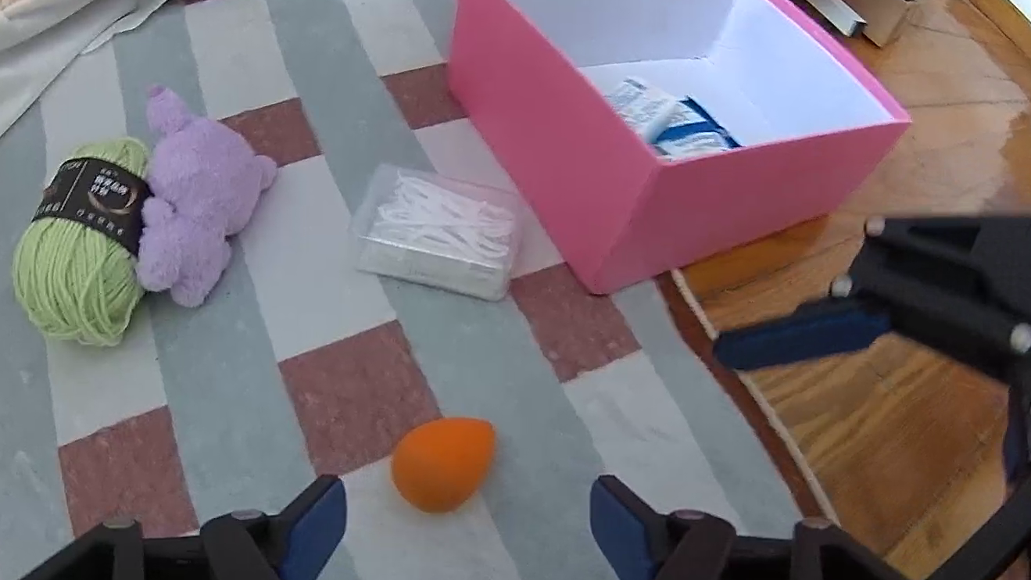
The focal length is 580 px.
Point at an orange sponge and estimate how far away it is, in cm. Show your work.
Position in the image: (444, 463)
Endpoints: (391, 465), (492, 465)
Size in pixels = 492 - 391 = 101 px
True size ≈ 4.5 cm
Depth = focal length * true size / size in pixels = 580 * 4.5 / 101 = 25.8 cm
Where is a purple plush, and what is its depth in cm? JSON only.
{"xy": [198, 205], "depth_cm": 27.5}
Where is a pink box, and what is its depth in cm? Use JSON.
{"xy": [729, 205], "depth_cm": 29.6}
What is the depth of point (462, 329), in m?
0.313
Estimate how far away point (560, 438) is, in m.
0.289
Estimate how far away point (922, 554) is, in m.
0.272
